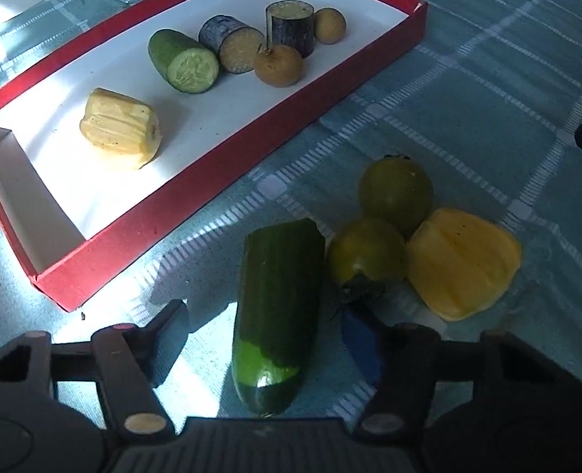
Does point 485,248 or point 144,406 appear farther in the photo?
point 485,248

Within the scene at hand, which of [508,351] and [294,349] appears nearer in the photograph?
[508,351]

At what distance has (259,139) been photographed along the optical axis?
0.201 m

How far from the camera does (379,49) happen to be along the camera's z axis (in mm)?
238

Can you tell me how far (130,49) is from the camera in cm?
28.6

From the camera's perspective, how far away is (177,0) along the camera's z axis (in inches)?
11.86

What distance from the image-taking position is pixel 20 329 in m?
0.164

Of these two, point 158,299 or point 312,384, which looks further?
point 158,299

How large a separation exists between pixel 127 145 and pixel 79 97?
0.361 ft

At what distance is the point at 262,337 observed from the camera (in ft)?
0.451

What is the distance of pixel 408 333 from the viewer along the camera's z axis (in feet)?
0.334

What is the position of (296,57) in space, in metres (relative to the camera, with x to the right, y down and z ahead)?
(0.005, -0.111, 0.236)

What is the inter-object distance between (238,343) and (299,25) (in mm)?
209

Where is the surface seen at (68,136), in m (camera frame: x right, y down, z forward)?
(-0.148, -0.065, 0.236)

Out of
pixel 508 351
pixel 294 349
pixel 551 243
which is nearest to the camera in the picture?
pixel 508 351

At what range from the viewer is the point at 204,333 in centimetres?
16.7

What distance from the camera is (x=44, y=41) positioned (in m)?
0.327

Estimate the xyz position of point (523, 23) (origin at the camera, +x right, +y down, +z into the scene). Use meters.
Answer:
(0.239, -0.208, 0.318)

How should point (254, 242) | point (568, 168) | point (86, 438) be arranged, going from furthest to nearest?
point (568, 168), point (254, 242), point (86, 438)

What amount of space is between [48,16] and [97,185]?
33.6cm

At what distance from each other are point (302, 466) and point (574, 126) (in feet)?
0.964

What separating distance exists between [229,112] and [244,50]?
0.048 meters

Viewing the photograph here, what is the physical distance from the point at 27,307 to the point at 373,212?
6.90 inches
